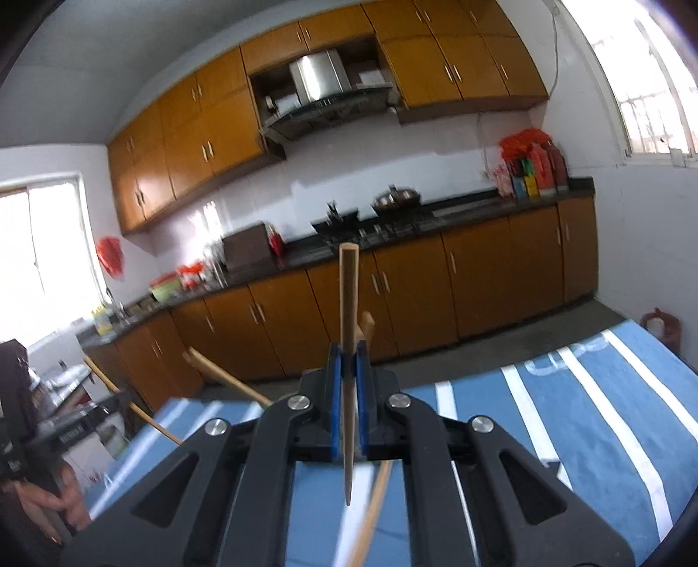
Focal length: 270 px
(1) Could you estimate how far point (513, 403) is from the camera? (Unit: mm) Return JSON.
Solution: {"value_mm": 340}
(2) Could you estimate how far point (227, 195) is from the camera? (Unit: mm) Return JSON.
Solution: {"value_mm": 1939}
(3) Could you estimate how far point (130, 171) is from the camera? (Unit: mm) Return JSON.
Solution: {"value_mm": 1566}
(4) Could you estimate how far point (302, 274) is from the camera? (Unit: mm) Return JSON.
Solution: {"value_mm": 1459}
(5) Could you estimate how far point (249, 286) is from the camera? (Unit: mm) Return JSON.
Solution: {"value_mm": 1512}
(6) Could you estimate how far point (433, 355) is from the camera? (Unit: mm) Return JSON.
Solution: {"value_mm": 1543}
